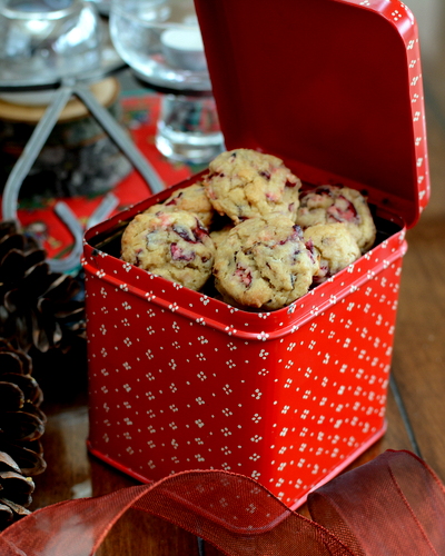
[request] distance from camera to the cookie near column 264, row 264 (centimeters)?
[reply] 54.6 cm
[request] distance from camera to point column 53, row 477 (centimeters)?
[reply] 62.9 cm
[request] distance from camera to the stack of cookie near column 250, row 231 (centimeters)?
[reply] 56.1 cm
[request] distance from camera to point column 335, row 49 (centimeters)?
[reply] 58.5 cm
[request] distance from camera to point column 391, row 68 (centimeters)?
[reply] 56.5 cm
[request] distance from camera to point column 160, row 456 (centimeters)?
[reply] 61.0 cm
